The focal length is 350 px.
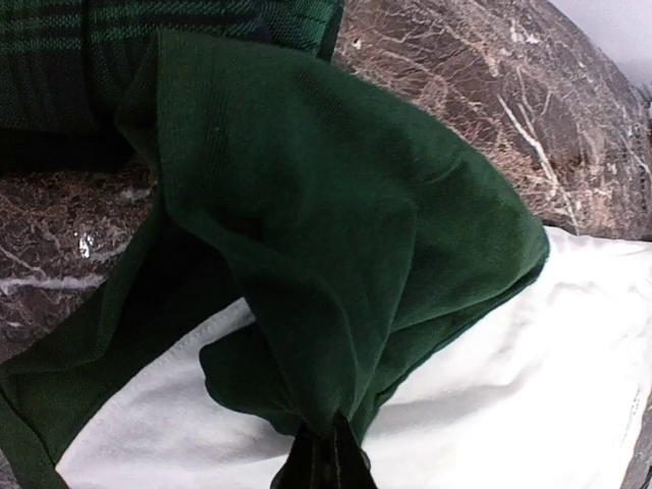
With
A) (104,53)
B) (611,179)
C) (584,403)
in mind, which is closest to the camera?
(104,53)

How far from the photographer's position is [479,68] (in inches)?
7.32

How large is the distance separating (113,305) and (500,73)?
25.2cm

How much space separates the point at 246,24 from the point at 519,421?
250 millimetres

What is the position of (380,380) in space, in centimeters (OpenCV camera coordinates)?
(2.7, 5.7, 13.9)

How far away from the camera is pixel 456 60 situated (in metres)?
0.179

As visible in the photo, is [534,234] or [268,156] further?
[534,234]

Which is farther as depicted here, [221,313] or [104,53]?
[221,313]

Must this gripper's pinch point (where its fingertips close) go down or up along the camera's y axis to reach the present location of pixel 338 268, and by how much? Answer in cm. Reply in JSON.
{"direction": "up", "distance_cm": 4.6}

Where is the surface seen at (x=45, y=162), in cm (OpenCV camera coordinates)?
(-9.2, -2.8, 9.1)

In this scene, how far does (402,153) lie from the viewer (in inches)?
4.31

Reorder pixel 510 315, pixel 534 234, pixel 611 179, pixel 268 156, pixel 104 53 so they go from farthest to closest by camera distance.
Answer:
pixel 611 179, pixel 510 315, pixel 534 234, pixel 268 156, pixel 104 53

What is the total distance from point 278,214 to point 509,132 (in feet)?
0.559

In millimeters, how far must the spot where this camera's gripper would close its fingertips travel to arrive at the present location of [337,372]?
18

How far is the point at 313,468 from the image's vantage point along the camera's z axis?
0.068 metres

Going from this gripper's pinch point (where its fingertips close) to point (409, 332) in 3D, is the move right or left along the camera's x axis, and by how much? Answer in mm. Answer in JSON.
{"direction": "right", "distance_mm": 38}

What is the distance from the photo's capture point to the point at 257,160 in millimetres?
91

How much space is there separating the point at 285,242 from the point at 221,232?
0.024 m

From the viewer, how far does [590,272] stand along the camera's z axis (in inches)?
8.32

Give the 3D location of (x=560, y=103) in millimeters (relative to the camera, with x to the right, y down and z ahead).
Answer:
(200, -117, 222)

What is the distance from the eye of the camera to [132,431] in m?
0.108

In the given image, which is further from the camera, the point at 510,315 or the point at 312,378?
the point at 510,315

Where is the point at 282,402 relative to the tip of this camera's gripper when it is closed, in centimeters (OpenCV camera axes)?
(-1.4, -0.2, 1.6)

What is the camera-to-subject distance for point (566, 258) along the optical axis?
19.7cm

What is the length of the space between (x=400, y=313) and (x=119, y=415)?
0.391 ft

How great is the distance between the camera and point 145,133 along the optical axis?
82 mm

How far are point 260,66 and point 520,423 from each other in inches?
9.56
